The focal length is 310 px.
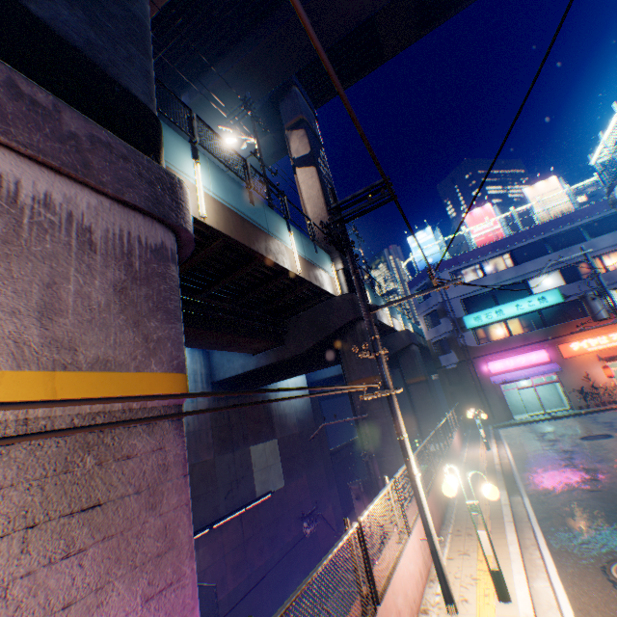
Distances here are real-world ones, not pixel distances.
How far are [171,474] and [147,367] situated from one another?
155 centimetres

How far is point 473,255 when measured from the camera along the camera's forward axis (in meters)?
30.3

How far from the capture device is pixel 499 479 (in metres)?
12.5

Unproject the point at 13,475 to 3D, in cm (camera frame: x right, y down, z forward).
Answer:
(-286, 163, 300)

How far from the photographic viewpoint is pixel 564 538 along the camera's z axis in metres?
7.82

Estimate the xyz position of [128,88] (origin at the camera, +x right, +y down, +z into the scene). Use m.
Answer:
(-3.68, -4.51, 6.31)

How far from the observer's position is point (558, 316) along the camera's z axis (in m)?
26.7

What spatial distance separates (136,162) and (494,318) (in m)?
30.6

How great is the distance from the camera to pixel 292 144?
19812 mm

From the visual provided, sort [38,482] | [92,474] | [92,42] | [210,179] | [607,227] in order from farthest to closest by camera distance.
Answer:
[607,227] → [210,179] → [92,42] → [92,474] → [38,482]

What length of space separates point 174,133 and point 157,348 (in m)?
6.50

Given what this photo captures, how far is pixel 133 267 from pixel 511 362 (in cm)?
3090

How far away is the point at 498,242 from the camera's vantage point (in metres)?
29.4

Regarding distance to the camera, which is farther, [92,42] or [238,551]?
[238,551]

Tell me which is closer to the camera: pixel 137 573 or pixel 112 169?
pixel 137 573

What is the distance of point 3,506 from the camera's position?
2.87m

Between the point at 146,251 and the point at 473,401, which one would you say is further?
the point at 473,401

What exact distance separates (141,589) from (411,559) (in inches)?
216

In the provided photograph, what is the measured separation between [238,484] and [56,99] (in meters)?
18.4

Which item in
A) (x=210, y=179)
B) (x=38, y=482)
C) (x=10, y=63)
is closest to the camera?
(x=38, y=482)

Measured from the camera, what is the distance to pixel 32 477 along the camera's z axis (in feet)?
10.2

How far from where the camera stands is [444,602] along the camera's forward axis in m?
5.91

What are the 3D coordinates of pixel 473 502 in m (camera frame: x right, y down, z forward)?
(3.39, 3.98, 6.33)
